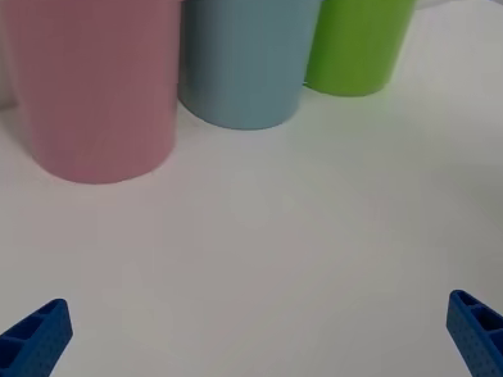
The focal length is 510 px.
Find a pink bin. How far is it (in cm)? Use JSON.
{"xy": [86, 37], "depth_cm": 38.6}
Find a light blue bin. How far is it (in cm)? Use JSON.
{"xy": [257, 12], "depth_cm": 48.8}
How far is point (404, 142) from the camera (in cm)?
60.0
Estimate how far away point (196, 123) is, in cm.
58.2
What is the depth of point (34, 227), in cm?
43.6
